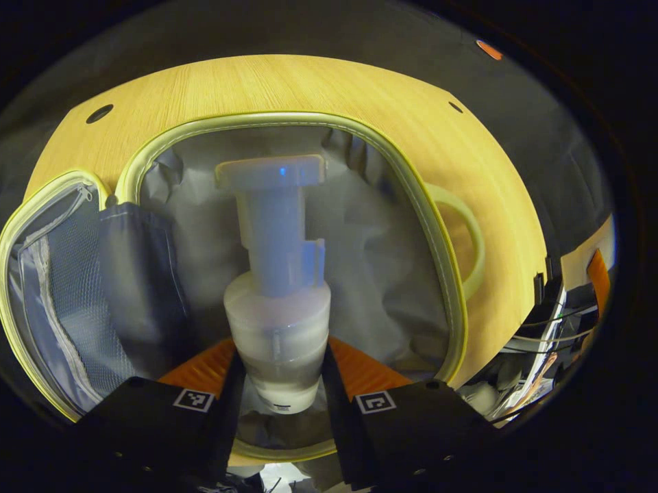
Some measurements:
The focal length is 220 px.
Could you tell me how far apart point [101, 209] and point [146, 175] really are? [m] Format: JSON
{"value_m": 0.049}
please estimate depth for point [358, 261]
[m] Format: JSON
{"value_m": 0.207}
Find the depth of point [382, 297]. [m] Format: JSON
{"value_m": 0.201}
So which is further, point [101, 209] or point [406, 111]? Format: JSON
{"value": "point [406, 111]"}
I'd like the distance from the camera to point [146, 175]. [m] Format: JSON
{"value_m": 0.115}
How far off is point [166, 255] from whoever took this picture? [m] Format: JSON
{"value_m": 0.128}
